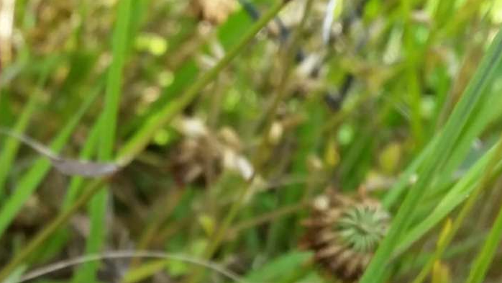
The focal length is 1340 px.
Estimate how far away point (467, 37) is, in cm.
33.3
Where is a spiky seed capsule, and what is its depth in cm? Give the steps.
Location: (345, 233)
Edge pixels: (332, 274), (357, 196)
Size in the image = sqrt((357 - 332)^2 + (274 - 196)^2) = 82 px
Physical size ≈ 1.6 cm
Distance = focal length * physical size / size in the image = 1340 * 1.6 / 82 = 26.1 cm
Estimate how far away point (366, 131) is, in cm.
34.6
